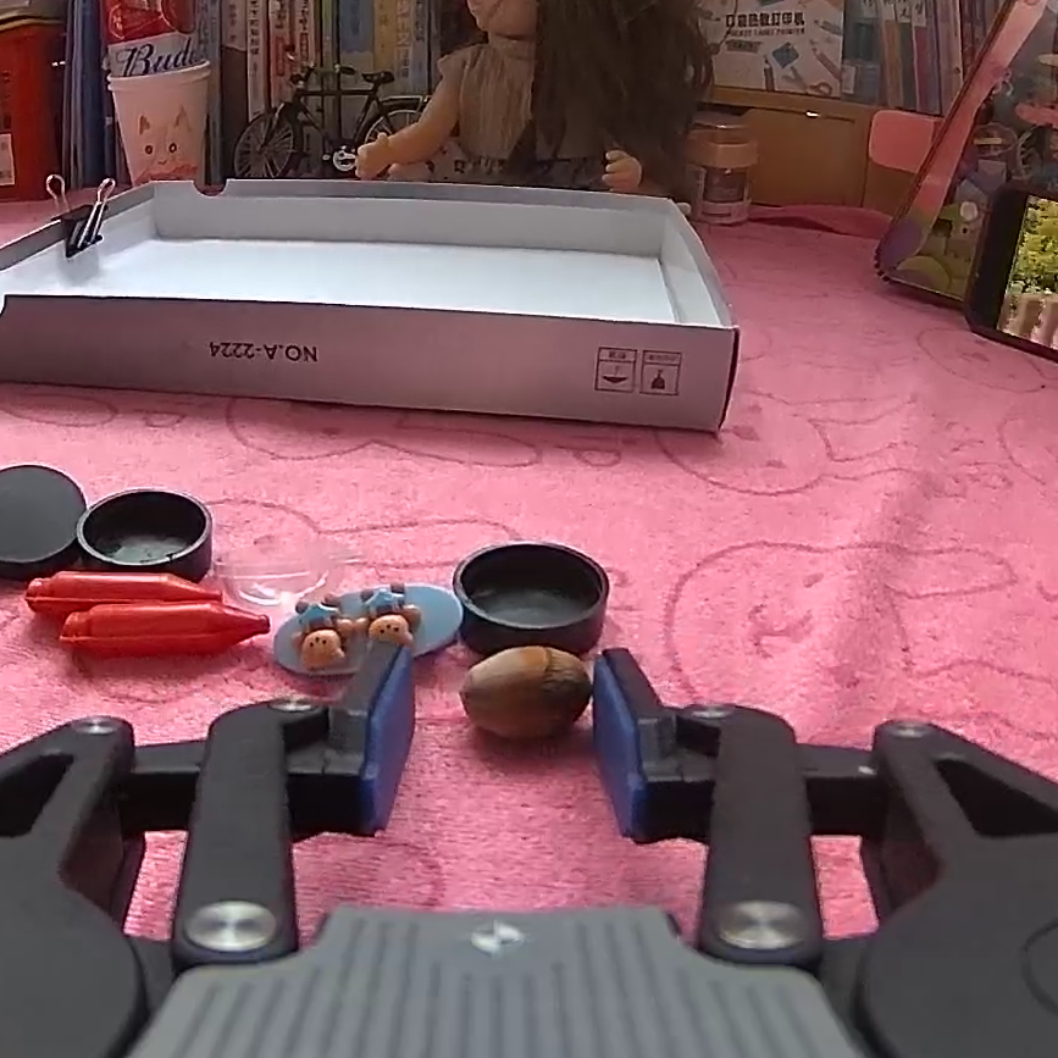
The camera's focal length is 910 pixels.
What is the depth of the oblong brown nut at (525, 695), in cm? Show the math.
Physical span ~ 1.8 cm
Endpoints: (525, 646), (525, 742)
Apparent span = 742 - 646 = 96 px
Distance = focal length * physical span / apparent span = 910 * 1.8 / 96 = 17.1 cm
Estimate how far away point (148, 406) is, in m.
0.290
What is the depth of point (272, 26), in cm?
64.3
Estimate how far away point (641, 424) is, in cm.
29.2
